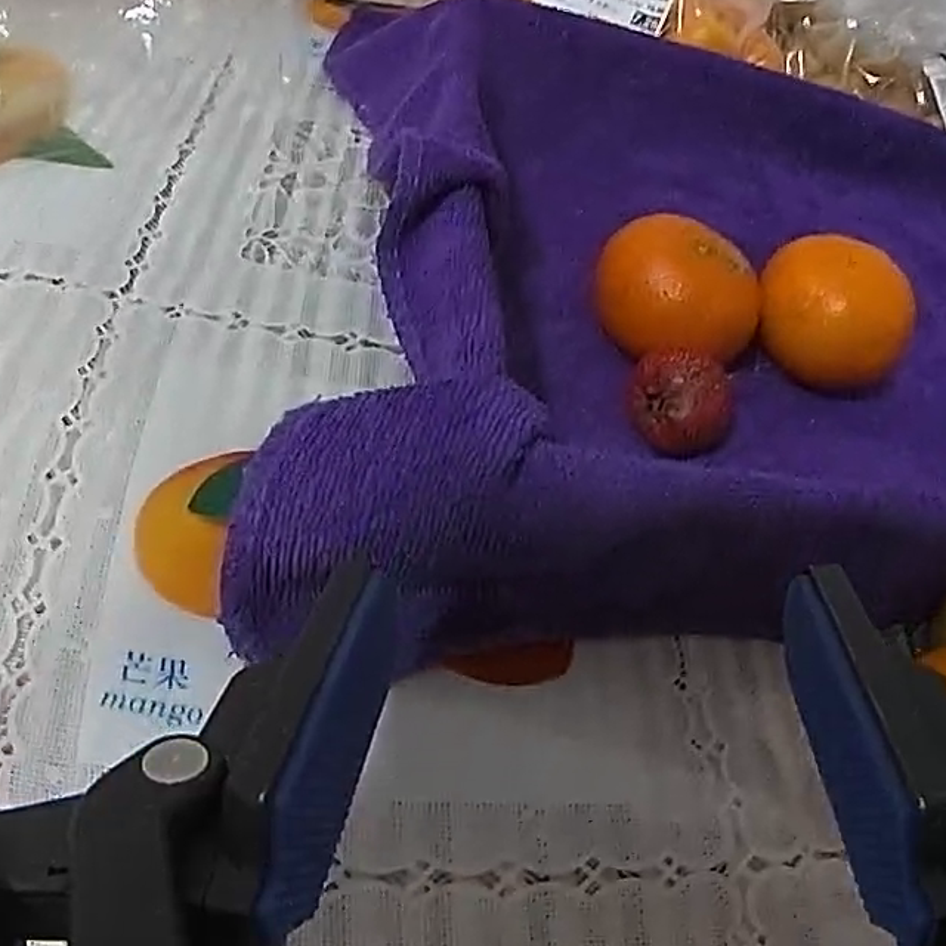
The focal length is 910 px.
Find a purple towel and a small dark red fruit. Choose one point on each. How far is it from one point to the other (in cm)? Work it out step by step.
Purple towel: at (501, 485), depth ≈ 13.8 cm
Small dark red fruit: at (682, 398), depth ≈ 19.5 cm
Gap in the image plane ≈ 3.5 cm
Depth gap = 19.5 - 13.8 = 5.7 cm
Distance = √(gap in the image plane² + depth gap²) = √(3.5² + 5.7²) = 6.7 cm
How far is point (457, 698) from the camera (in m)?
0.15
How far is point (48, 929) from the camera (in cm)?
5.9
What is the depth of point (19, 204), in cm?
19.3
